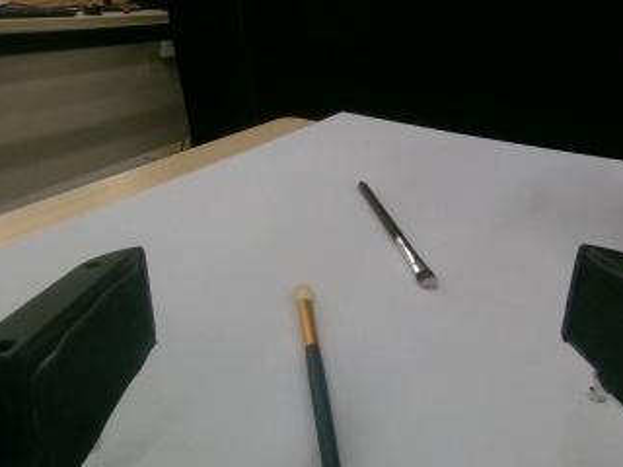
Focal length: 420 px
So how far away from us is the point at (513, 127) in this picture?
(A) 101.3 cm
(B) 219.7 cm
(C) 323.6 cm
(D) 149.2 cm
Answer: (A)
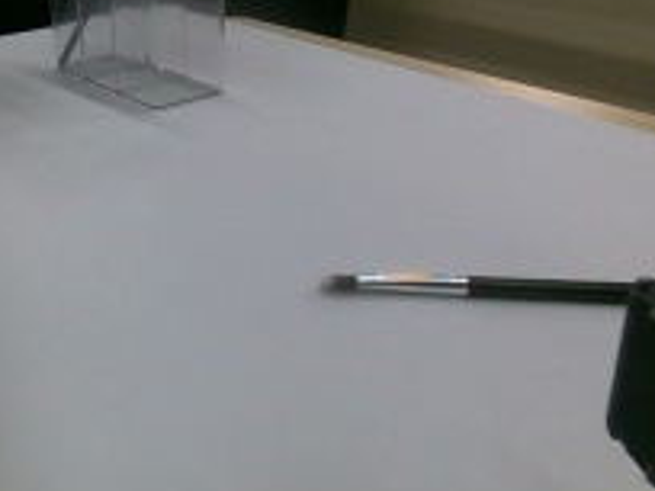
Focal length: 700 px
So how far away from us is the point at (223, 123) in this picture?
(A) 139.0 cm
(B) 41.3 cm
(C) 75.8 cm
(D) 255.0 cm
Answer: (B)
